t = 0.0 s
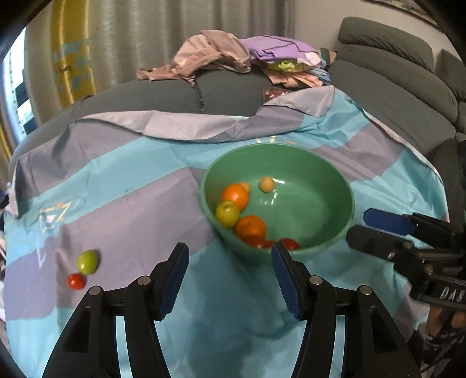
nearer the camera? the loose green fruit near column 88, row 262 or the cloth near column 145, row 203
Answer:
the loose green fruit
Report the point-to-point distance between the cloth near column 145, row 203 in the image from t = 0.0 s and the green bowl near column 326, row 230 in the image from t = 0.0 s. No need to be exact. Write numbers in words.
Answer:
twenty-nine centimetres
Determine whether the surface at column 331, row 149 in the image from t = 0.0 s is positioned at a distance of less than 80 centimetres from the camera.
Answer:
yep
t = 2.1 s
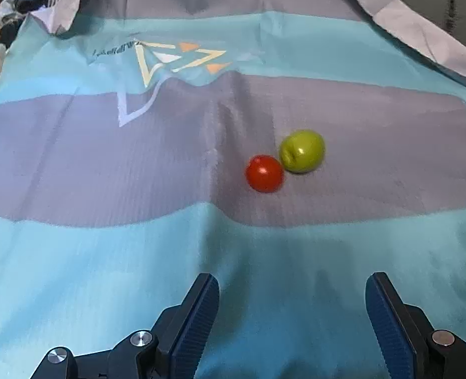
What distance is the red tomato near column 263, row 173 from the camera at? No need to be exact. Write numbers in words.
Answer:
twenty-two centimetres
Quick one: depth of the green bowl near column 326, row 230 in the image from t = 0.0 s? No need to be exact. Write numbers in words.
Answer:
twenty-four centimetres
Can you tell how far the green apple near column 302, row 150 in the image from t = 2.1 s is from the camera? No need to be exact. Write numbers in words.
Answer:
twenty-three centimetres
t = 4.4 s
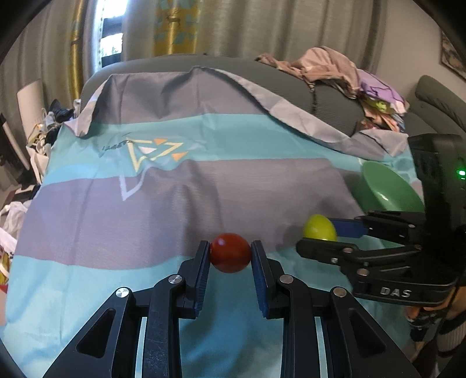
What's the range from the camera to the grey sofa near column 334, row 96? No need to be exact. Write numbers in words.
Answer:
fifty-one centimetres
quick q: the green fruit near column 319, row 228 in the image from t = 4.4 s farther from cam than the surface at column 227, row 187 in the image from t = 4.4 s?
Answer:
nope
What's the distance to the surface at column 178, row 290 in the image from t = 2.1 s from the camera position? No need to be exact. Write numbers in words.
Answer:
fifteen centimetres
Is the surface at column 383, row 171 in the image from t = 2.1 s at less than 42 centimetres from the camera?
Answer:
yep
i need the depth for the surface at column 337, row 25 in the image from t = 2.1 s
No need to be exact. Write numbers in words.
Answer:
forty-four centimetres
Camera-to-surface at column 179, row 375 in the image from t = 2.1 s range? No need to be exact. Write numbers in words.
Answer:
seven centimetres
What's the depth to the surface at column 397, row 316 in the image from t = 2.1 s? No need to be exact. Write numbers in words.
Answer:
eight centimetres
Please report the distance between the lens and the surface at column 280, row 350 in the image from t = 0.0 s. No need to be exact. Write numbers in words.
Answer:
twelve centimetres
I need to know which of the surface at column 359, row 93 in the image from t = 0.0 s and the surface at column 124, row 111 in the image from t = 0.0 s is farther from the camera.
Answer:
the surface at column 359, row 93 in the image from t = 0.0 s
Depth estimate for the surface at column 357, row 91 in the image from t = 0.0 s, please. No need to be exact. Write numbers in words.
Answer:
forty-eight centimetres
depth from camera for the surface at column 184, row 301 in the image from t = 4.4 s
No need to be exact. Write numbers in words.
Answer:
seven centimetres
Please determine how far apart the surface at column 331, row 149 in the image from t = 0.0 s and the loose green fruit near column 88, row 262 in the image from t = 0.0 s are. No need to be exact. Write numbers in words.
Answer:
sixty-one centimetres
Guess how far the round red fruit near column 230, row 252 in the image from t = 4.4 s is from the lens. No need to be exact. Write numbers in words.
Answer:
eleven centimetres
